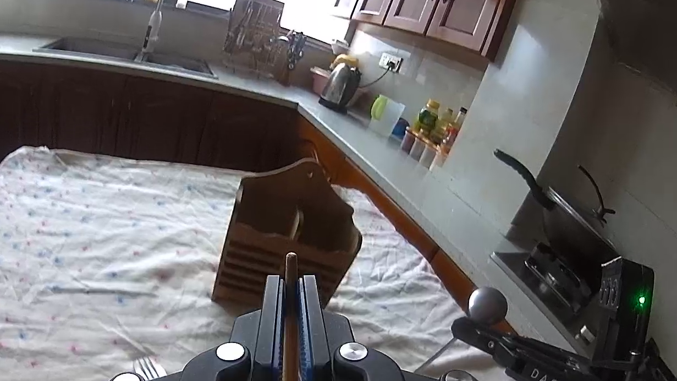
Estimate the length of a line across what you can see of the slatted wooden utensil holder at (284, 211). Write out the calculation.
Real size ≈ 15.2 cm
Opposite edges: (229, 222), (356, 253)
Size in pixels = √((356 − 229)² + (253 − 222)²) = 131 px
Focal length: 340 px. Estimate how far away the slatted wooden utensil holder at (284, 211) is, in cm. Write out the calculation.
Distance = focal length × real size ÷ size in pixels = 340 × 15.2 ÷ 131 = 39.5 cm
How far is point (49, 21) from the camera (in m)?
1.280
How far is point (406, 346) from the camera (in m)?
0.443
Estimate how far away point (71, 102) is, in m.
1.061
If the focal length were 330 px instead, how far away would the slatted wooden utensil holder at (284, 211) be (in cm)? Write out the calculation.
Distance = focal length × real size ÷ size in pixels = 330 × 15.2 ÷ 131 = 38.3 cm
